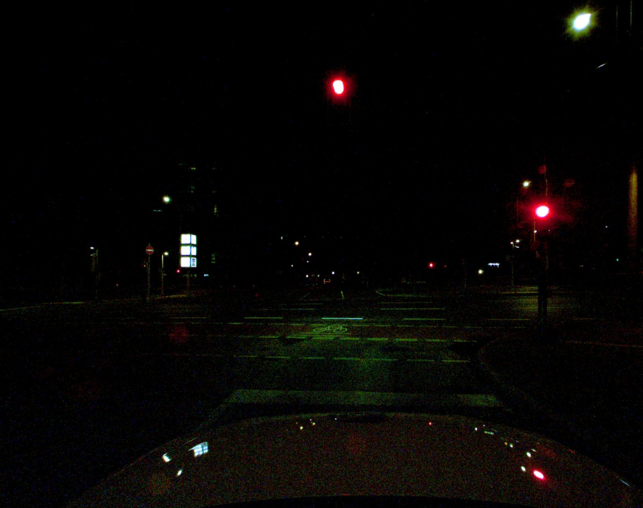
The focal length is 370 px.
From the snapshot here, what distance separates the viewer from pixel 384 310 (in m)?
15.9

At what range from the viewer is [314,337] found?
30.2 feet

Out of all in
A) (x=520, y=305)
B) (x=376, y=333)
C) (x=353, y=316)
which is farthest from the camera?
(x=520, y=305)

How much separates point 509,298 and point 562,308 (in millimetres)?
5117

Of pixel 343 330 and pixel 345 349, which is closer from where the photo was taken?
pixel 345 349

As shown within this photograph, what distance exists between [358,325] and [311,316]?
296cm

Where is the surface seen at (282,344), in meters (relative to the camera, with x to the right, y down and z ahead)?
(-0.88, 2.04, 8.37)

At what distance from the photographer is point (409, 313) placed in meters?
14.8

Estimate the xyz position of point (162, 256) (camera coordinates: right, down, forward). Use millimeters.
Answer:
(-28530, 604, 69031)

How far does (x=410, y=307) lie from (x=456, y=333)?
722 cm

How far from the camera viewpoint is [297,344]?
8355mm

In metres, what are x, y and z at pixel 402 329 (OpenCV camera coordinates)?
(2.38, 2.14, 10.40)

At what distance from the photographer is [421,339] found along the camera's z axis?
8782mm

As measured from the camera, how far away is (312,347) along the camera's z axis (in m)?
7.90

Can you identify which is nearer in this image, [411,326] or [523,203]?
[411,326]

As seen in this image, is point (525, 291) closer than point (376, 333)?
No

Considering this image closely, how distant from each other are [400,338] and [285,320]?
17.2ft

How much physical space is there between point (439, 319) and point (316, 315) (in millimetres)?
4711

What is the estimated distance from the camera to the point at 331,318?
1334 cm

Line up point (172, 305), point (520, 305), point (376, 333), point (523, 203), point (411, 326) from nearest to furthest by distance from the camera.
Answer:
point (376, 333), point (411, 326), point (520, 305), point (172, 305), point (523, 203)

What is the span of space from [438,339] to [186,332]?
692cm

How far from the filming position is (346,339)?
884 centimetres

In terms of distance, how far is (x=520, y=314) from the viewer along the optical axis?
1369cm
